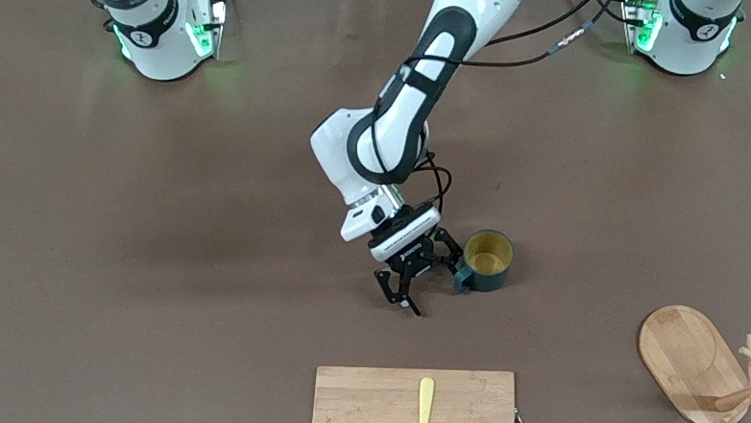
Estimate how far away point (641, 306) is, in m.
1.108
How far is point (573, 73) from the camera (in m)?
1.283
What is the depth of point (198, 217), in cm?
118.7
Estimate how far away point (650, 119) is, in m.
1.240
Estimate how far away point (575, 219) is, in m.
1.169
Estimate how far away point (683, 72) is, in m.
1.272
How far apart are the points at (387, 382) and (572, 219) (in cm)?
45.2
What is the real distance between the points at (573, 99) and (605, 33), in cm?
18.3
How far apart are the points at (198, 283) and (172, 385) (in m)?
0.185
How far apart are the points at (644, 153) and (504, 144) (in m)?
0.268
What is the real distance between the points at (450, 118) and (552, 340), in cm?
47.8
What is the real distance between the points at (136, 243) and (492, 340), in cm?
67.3
